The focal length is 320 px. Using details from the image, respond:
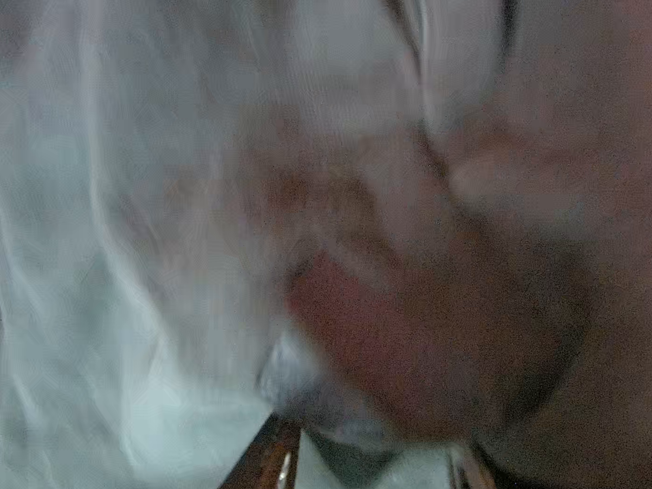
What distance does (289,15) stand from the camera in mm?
88

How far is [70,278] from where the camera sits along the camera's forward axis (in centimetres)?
13.1

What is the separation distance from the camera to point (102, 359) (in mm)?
134

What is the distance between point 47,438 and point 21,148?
111 mm

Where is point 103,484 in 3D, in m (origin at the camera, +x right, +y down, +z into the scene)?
(-0.085, 0.087, 0.141)

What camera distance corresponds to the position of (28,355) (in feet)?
0.490

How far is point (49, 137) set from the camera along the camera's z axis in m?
0.124

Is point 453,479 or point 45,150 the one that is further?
point 45,150

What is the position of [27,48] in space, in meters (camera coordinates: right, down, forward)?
(-0.106, -0.066, 0.125)

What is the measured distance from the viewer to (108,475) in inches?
5.50

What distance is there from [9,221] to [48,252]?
20mm

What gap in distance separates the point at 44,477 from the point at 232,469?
136 mm

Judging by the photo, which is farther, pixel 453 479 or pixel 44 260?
pixel 44 260

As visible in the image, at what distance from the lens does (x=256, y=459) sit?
0.072m

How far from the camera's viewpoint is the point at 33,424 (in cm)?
15.5

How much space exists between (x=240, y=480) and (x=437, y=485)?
6.6cm

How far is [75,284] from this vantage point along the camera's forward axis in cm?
13.0

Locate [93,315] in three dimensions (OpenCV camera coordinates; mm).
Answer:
(-84, 24, 131)

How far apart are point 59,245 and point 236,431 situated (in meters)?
0.091
